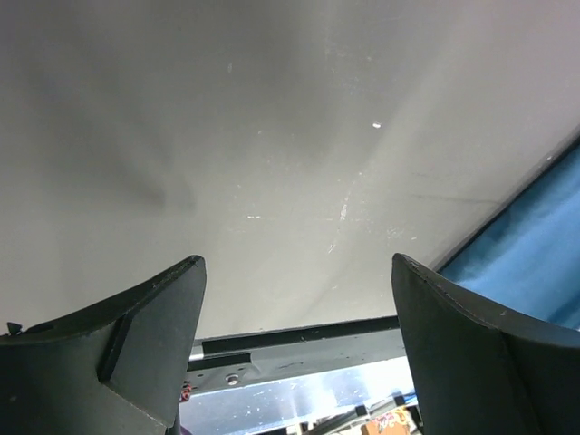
**Estimate how far from the lens point (475, 394) is. Give it in m. Number only.**
0.077

**What's the distance to point (466, 62) from the camera position? Give it in m. Number only.**
0.138

**Compute the depth of point (317, 236) in camera coordinates. Give it in m. Number only.**
0.212

**Can you tell how far point (197, 285) is from the camera? Give it in m. Number only.**
0.138

**How far apart, point to point, are point (197, 285) and point (475, 394)? Give it in m. Number only.**
0.099

**From where the camera stands, is point (133, 249) or point (472, 84) closer?**
point (472, 84)

**Let me check the distance from point (299, 178) to point (133, 249). Give it in m. Number only.**
0.091

